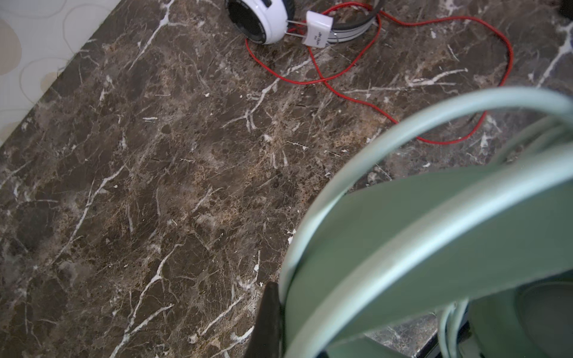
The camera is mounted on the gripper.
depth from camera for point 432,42 Depth: 0.293 metres.
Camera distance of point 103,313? Close to 0.318 metres.
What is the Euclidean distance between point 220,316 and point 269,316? Close to 0.287 metres.
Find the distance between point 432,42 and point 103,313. Around 0.637 metres, point to point.
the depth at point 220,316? It's about 0.298 metres away.
